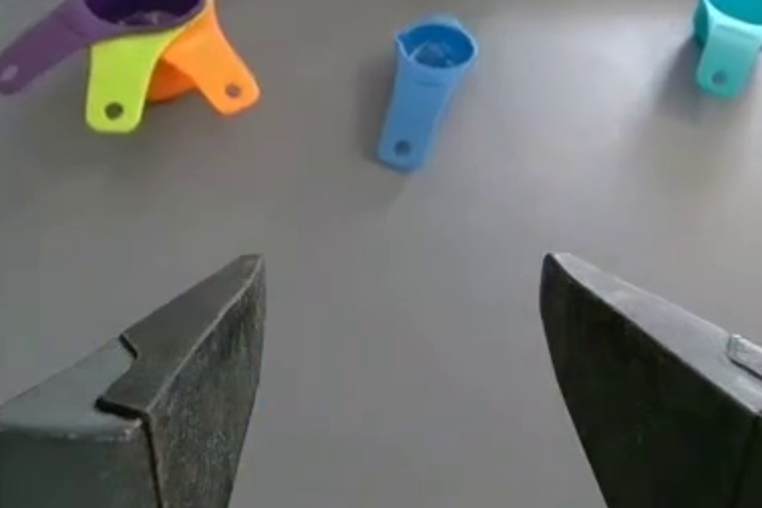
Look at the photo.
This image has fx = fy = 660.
Query: If a tool must reach the blue cup at (419, 75) from the side not facing the purple cup at (131, 3), is that right or left, from the camera's view?
Result: right
Query: Would the purple cup at (131, 3) have to move rightward in the image to sit directly above or below the blue cup at (419, 75)?
Result: yes
